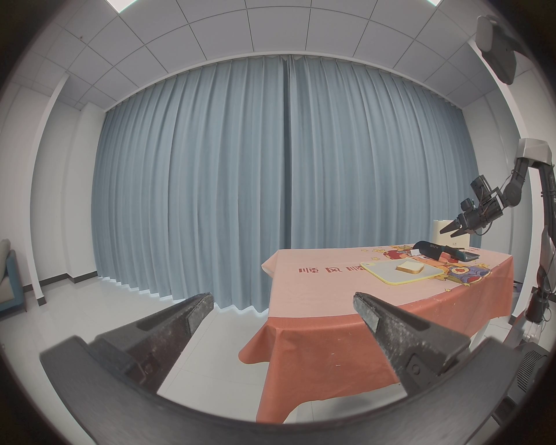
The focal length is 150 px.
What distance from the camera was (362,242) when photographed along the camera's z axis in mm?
1265

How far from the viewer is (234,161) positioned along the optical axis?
126.7 cm

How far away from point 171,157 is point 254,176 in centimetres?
91.4

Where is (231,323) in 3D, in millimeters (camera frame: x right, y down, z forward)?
(-402, 892, 1141)

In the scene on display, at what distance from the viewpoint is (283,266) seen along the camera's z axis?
1.733ft

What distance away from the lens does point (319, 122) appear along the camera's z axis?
1.261 metres

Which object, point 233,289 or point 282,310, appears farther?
point 233,289

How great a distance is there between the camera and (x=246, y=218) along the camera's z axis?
1.295 metres

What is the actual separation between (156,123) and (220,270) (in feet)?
5.955

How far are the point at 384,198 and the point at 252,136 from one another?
4.520 ft

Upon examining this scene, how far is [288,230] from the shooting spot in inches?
50.19

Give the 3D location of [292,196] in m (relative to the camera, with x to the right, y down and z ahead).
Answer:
(0.121, -0.201, 1.233)

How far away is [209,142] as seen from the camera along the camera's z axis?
1.288 m

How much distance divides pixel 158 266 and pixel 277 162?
5.231 ft

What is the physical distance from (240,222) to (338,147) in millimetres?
1104

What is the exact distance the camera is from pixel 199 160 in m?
1.265

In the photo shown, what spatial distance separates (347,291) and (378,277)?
0.138 metres

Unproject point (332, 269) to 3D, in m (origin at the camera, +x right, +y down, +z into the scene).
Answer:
(0.187, 0.164, 0.484)

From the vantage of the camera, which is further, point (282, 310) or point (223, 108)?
point (223, 108)

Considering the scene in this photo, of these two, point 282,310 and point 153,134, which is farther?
point 153,134

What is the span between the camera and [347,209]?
1.274 metres
